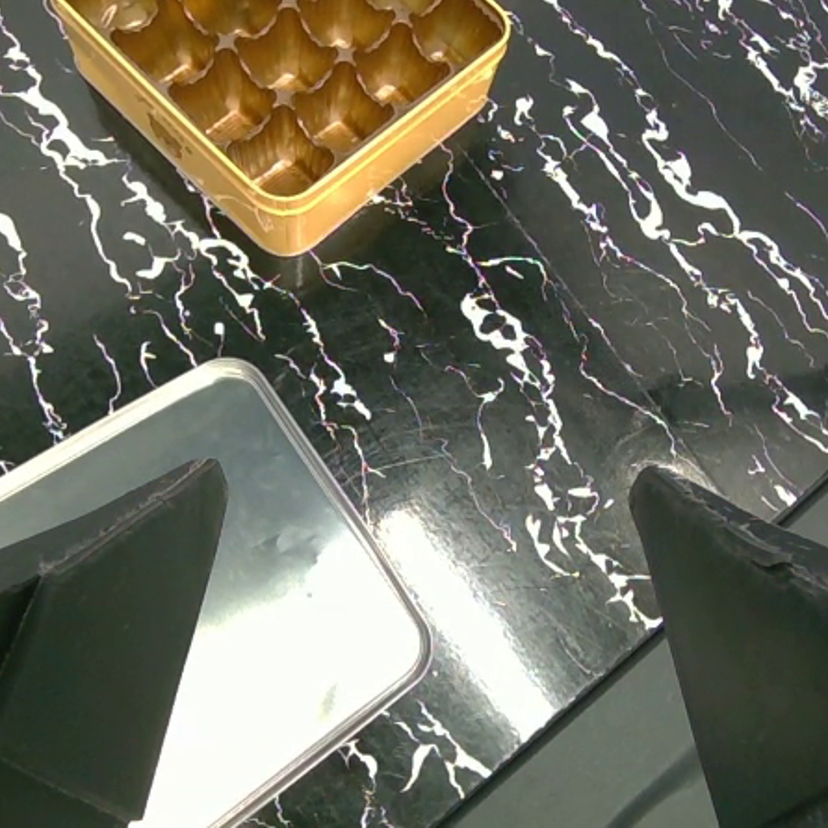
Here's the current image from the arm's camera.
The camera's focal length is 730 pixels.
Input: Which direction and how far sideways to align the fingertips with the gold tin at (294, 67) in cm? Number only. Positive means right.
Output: -8.1
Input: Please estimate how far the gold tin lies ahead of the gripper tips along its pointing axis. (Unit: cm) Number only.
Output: 31.3
